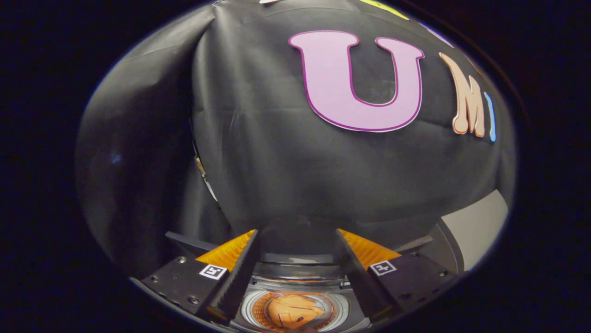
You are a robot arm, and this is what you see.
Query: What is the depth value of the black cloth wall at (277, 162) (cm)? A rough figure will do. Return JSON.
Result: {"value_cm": 36}
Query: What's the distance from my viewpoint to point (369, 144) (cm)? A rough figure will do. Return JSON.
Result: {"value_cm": 31}
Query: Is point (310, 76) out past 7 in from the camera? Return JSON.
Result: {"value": true}
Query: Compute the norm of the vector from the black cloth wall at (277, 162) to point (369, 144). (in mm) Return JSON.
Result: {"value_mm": 222}
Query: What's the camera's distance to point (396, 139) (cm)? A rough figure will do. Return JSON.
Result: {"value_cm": 29}
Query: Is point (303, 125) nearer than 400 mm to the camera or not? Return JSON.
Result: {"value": true}
